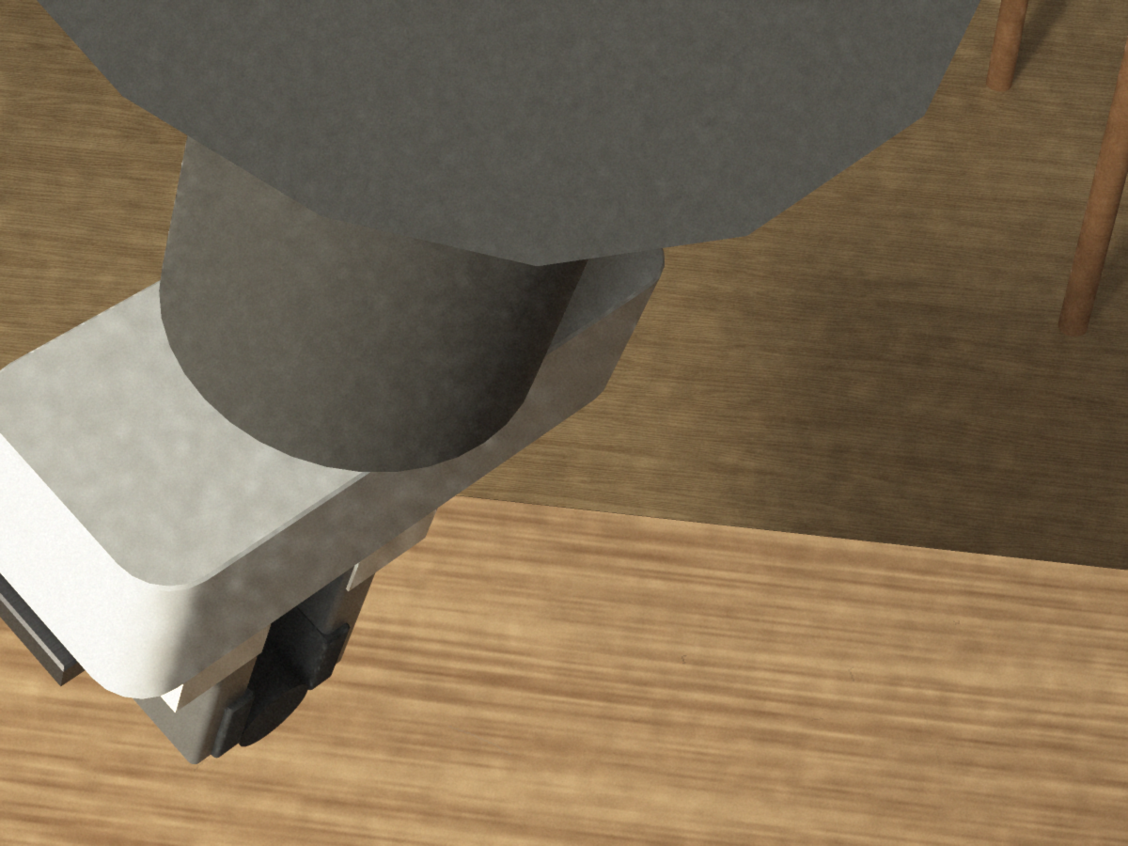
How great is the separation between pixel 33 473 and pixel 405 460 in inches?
2.11

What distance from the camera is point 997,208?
2.167 metres

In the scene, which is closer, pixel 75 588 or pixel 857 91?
pixel 857 91

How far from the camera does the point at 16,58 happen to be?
2.326 m

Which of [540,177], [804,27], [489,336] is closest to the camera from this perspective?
[804,27]

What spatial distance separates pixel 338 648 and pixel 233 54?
0.228 metres

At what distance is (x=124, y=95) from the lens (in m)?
0.222

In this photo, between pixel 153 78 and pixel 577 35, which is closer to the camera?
pixel 577 35

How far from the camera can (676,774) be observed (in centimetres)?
77.5

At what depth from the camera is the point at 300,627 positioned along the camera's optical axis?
0.422m

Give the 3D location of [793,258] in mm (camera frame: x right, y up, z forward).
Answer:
(227, 163, 2113)

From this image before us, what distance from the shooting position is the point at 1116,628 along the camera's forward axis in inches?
32.40

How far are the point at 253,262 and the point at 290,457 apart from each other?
0.041m

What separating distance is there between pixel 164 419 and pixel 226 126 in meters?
0.103

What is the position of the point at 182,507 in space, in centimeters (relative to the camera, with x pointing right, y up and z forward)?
(-5.5, -1.2, 30.9)

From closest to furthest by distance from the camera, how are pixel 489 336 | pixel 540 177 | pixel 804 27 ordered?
1. pixel 804 27
2. pixel 540 177
3. pixel 489 336

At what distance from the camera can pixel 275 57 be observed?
0.212 metres

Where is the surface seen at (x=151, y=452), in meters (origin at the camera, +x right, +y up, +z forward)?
(-0.060, -0.004, 0.313)

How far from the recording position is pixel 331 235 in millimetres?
276

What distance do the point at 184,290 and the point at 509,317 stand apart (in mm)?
50

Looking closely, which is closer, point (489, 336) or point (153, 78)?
point (153, 78)

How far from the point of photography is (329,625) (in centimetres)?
41.6

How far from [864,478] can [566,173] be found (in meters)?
1.722
